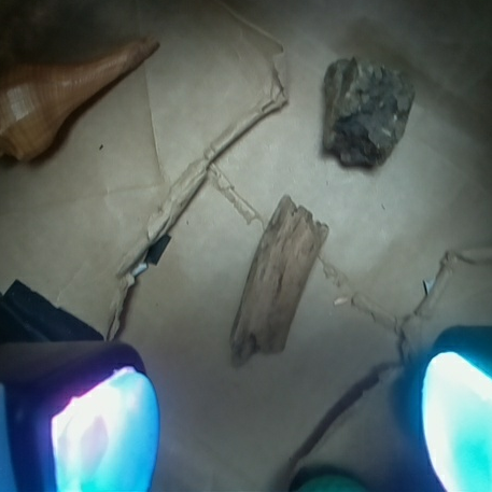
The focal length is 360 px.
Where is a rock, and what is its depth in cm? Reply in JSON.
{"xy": [369, 98], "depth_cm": 11.8}
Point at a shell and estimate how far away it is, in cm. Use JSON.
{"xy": [23, 114], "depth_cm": 12.4}
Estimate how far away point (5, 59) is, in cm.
14.0
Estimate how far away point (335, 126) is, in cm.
12.6
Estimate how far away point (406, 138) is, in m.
0.141
